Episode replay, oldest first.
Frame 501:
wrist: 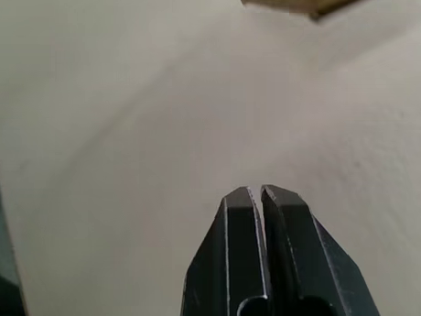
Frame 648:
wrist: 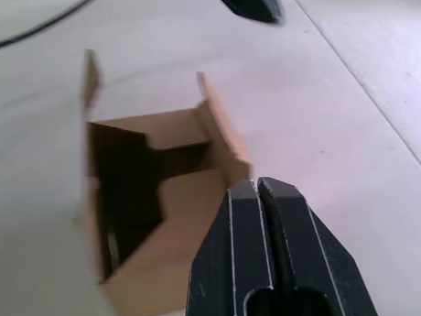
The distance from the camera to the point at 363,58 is 13.9 inches.
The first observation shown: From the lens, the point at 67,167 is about 8.1 inches away.
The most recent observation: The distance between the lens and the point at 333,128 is 11.7 inches.
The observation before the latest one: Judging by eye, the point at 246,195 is 3.4 inches from the camera.
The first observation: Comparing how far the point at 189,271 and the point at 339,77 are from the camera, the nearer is the point at 189,271.
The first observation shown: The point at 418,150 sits 5.7 inches from the camera.
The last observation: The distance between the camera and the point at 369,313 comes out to 2.2 inches.
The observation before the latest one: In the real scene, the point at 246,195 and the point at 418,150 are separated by 3.9 inches, point to point.
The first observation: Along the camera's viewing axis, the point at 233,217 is 3.0 inches out.
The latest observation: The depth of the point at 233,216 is 2.8 inches.
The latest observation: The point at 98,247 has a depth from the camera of 6.6 inches.
